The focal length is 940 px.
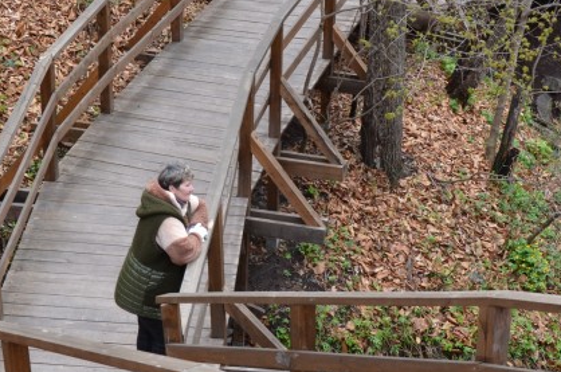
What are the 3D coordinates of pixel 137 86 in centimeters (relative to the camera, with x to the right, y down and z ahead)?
(-163, -113, 1076)

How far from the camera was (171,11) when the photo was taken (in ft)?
35.7

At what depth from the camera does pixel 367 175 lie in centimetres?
1235

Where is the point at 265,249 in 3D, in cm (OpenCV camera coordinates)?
(-18, 74, 1100)

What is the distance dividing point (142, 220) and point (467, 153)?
8351 mm

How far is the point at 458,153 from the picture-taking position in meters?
13.7

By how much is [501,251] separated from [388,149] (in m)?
1.94

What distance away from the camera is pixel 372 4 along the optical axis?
11.8m

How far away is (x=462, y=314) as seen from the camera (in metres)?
10.9

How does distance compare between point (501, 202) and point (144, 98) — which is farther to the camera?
point (501, 202)

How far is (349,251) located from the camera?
11117 mm

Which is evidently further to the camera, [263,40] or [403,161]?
[403,161]

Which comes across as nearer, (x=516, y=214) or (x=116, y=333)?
(x=116, y=333)

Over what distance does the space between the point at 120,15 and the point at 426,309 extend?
5995 mm

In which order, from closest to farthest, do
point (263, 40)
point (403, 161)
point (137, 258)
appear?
point (137, 258) < point (263, 40) < point (403, 161)

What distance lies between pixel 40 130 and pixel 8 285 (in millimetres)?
1393

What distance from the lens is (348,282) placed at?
10750mm

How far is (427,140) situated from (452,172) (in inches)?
32.1

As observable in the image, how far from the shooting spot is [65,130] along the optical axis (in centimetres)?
871

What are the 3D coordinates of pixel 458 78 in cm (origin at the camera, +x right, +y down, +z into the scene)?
(277, -167, 1484)

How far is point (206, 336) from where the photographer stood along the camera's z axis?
24.2ft

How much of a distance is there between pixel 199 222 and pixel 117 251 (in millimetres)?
1911

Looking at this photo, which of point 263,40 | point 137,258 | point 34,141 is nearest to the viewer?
point 137,258
